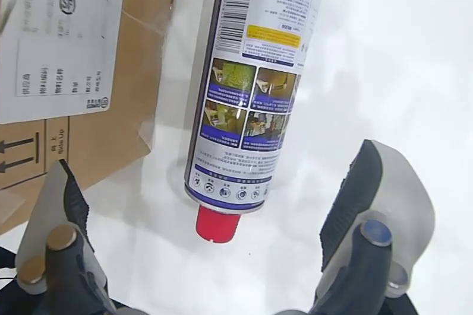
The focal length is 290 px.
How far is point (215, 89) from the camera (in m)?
0.18
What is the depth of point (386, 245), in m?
0.07
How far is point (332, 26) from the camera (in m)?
0.21
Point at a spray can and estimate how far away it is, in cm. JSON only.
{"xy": [254, 78], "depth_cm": 16.7}
